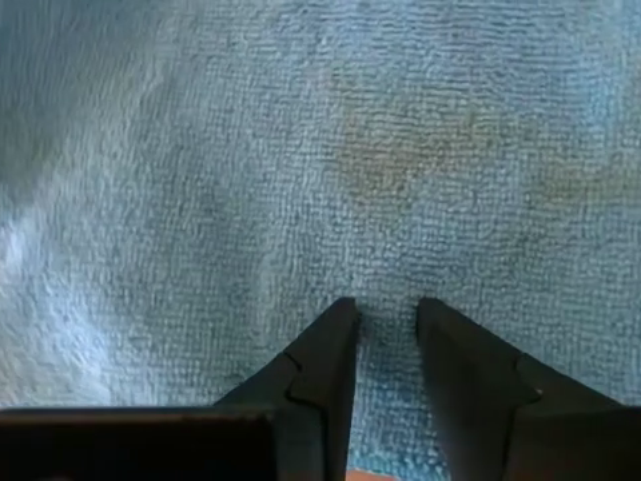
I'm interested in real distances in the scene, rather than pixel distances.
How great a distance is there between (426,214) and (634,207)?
0.171ft

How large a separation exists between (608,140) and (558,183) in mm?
16

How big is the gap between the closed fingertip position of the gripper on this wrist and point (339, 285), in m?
0.017

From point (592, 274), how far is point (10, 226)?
16.3 centimetres

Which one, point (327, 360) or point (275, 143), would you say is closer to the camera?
point (327, 360)

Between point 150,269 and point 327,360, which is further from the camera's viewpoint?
point 150,269

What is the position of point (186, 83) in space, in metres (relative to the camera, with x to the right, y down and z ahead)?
(-0.038, -0.045, 0.127)

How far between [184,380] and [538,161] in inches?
4.27

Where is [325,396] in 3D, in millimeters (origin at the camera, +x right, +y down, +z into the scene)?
(1, 21, 60)

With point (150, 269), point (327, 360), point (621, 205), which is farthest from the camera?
point (150, 269)

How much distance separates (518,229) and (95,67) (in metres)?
0.129

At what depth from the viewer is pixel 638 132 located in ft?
0.337

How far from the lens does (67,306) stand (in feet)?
0.412

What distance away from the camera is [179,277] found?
0.122 meters

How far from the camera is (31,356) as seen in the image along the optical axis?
0.127 metres

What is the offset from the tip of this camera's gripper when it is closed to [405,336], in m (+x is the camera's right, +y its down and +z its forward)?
(0.003, 0.004, 0.001)

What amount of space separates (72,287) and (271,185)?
63 millimetres

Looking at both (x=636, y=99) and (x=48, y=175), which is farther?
(x=48, y=175)

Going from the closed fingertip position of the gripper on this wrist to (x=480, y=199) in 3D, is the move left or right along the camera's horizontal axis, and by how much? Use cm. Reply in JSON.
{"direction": "right", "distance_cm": 2.3}

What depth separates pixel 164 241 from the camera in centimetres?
12.4

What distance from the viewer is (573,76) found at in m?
0.108

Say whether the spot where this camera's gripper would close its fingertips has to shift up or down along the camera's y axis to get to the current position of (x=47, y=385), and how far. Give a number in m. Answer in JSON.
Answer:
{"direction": "down", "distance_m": 0.020}

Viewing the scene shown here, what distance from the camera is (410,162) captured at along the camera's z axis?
0.114m

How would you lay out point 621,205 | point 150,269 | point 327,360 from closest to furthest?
1. point 327,360
2. point 621,205
3. point 150,269

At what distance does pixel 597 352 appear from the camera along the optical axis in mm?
102

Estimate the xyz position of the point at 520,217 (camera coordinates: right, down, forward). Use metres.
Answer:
(0.051, -0.006, 0.107)

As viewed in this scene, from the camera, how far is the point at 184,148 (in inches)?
4.93
